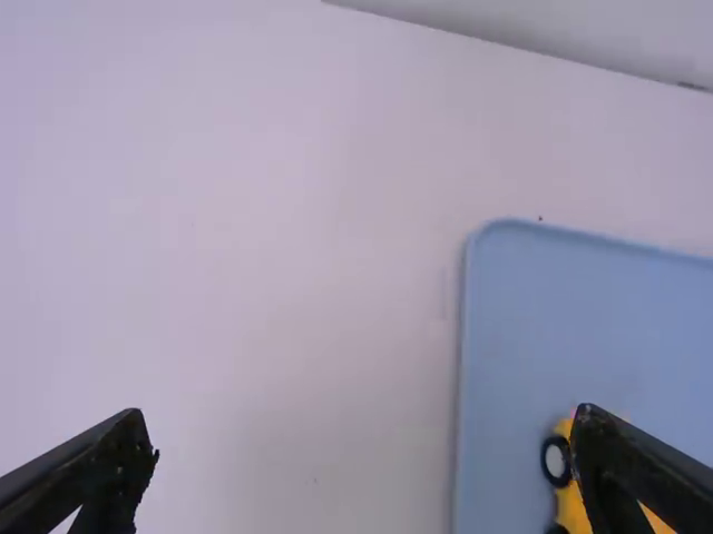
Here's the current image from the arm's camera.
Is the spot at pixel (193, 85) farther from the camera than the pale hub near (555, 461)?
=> yes
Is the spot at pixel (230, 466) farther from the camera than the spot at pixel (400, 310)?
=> no
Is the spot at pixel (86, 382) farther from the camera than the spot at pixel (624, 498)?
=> yes
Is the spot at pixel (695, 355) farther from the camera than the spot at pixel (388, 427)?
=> yes
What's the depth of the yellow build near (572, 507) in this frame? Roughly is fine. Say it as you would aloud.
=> two hundred thirty-nine millimetres
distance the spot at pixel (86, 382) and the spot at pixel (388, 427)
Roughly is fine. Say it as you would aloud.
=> one hundred seventy-one millimetres
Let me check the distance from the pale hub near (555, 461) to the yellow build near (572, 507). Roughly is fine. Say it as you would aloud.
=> twenty-six millimetres
